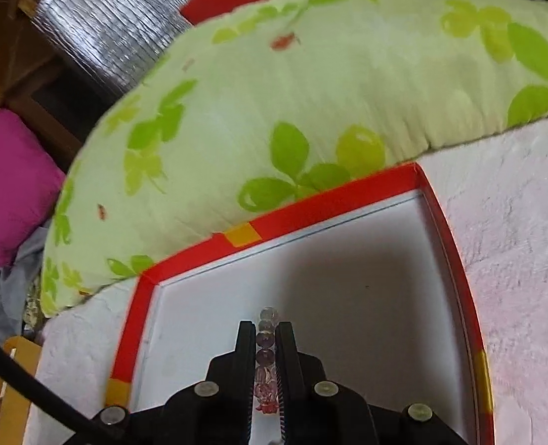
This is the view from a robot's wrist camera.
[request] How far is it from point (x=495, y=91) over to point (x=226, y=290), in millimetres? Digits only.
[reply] 251
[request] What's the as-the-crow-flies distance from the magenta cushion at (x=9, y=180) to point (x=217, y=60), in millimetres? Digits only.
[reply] 692
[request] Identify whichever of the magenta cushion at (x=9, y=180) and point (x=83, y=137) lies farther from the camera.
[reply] point (x=83, y=137)
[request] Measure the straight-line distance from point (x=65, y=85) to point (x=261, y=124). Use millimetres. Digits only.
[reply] 903
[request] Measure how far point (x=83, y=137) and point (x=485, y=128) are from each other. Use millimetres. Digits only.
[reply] 960
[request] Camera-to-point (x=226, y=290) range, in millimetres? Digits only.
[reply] 233
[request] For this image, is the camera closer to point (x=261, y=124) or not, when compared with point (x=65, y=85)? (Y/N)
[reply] Y
